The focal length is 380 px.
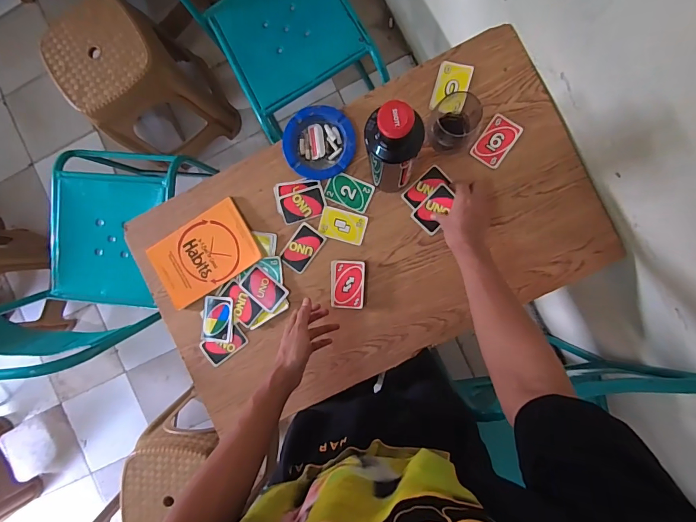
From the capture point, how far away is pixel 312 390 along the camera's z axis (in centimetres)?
71.8

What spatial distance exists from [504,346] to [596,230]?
345 mm

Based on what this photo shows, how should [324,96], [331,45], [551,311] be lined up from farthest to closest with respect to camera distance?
[324,96] → [551,311] → [331,45]

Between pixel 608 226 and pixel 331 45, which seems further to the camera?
pixel 331 45

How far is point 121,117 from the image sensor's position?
104.5cm

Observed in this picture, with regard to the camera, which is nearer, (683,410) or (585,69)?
(585,69)

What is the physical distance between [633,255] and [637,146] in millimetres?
209

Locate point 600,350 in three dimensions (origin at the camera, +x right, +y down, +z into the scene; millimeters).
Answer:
(609, 216, 925)

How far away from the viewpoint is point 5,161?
4.848 feet

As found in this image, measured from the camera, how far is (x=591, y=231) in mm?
649

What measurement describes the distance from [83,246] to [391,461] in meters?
0.97

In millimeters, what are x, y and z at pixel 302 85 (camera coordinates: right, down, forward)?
(-114, -436, 953)

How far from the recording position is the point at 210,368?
0.73m

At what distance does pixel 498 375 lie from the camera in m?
0.44

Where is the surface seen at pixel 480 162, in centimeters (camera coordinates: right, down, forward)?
(23.3, -17.4, 67.6)

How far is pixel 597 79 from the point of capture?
54.4 cm

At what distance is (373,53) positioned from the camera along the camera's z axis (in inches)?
36.77

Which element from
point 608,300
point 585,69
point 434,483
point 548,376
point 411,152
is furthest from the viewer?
point 608,300

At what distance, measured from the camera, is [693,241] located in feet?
1.66

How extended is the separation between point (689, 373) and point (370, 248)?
578mm

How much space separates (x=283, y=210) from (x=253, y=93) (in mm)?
422

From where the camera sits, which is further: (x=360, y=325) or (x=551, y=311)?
(x=551, y=311)

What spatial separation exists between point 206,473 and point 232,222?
1.391ft
